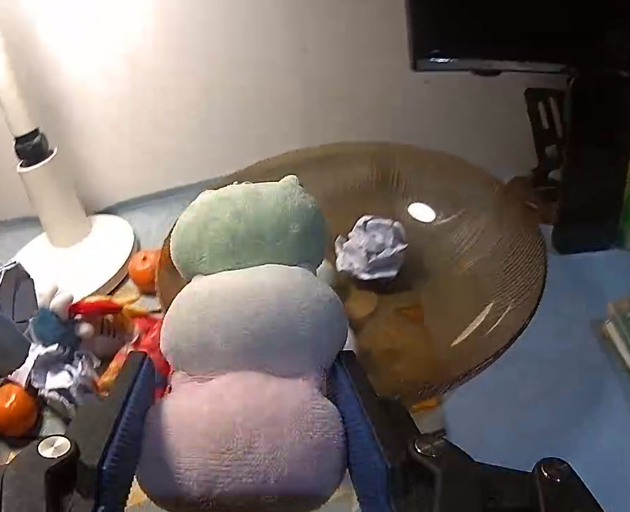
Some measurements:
Prompt: Check which of the surface at column 25, row 415 and the surface at column 283, row 280 is farther from the camera.
Response: the surface at column 25, row 415

Prompt: Let me check the distance from the surface at column 174, row 315 to the surface at column 283, row 280.
Response: 3.2 cm

Prompt: Along the viewing direction, how far away is the surface at column 524, row 496?
Response: 7.1 cm

Prompt: Tell me the distance from the viewpoint to the surface at column 531, row 165.
Response: 46.7 cm

Prompt: dist the surface at column 524, row 496 to the surface at column 534, row 77?
Response: 43.8 cm

Prompt: Give me the depth of the surface at column 534, row 77.
Response: 39.0 cm

Prompt: From the camera, how far is the surface at column 28, row 184?
Response: 36.1 cm

